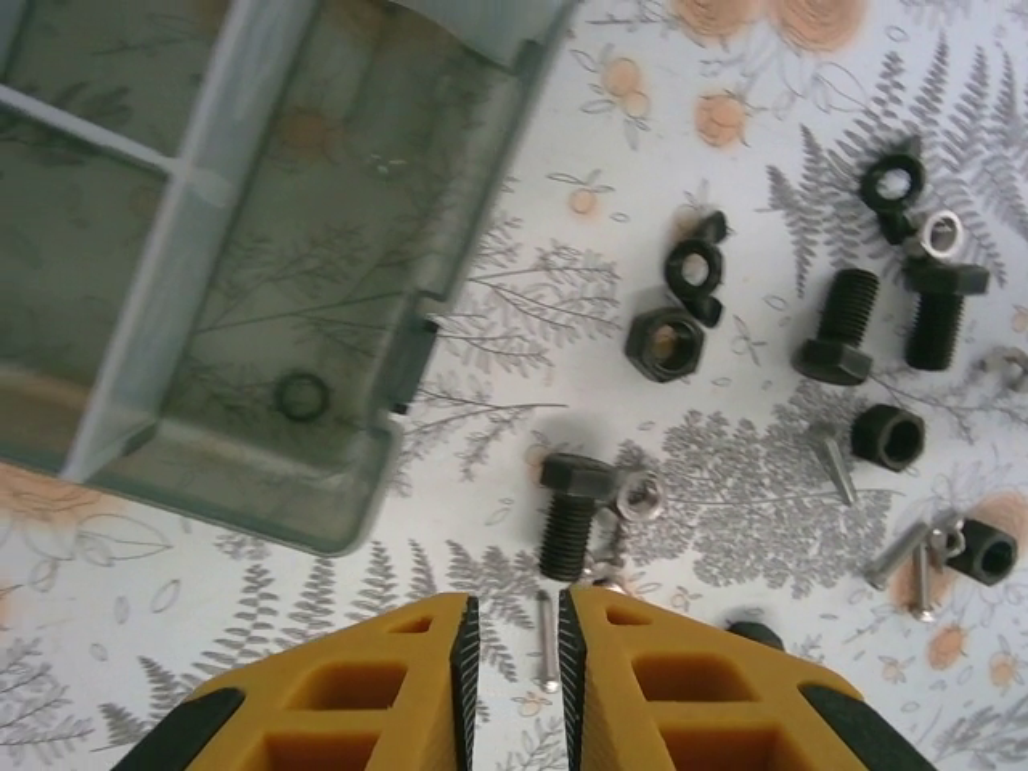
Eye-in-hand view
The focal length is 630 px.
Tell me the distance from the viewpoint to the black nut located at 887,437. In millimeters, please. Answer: 248 millimeters
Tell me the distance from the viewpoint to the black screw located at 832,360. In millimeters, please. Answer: 219 millimeters
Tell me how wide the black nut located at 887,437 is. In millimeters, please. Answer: 28 millimeters
